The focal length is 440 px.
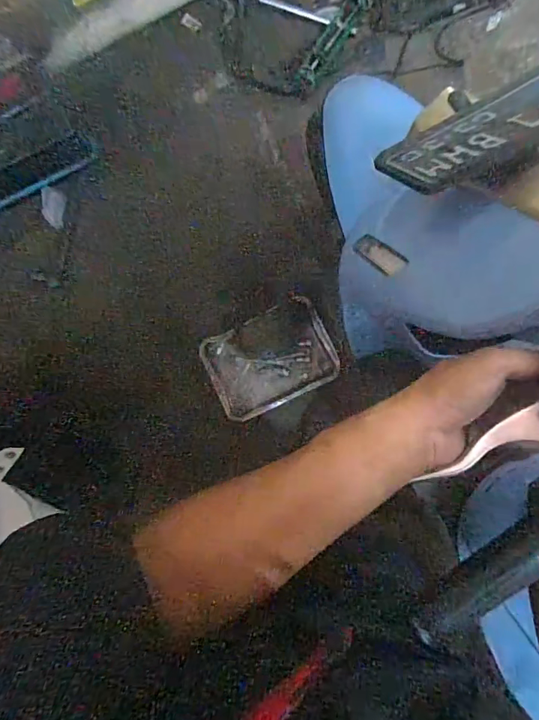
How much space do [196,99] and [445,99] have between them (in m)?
0.889

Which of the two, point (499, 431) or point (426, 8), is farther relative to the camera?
point (426, 8)

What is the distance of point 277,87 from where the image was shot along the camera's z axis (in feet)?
3.982

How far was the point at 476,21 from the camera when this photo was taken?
45.43 inches

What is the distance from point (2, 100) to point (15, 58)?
10.6 centimetres

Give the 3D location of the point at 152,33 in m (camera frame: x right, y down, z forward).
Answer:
(-0.315, -0.880, 1.198)

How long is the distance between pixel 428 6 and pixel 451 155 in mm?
1018

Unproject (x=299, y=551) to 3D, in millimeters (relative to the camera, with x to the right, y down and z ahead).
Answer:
(21, 133, 309)

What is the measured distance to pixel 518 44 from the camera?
1170 millimetres

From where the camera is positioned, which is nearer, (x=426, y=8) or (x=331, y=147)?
(x=331, y=147)

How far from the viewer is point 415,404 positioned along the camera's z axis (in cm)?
29.9

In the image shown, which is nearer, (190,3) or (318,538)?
(318,538)

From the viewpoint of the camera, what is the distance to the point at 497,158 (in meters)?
0.428

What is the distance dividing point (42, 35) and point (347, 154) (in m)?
0.903

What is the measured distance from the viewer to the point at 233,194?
1.292 meters

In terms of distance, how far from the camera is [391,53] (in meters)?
1.190

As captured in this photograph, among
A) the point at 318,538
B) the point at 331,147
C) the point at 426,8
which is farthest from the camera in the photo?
the point at 426,8

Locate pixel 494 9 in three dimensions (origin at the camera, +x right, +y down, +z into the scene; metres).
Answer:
(0.579, -0.900, 1.144)

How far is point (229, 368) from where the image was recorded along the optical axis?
4.026ft

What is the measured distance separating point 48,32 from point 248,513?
1.343 m

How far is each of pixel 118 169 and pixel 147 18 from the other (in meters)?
0.385

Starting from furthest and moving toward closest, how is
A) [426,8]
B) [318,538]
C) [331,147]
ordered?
[426,8] → [331,147] → [318,538]

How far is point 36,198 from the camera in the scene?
1184 millimetres
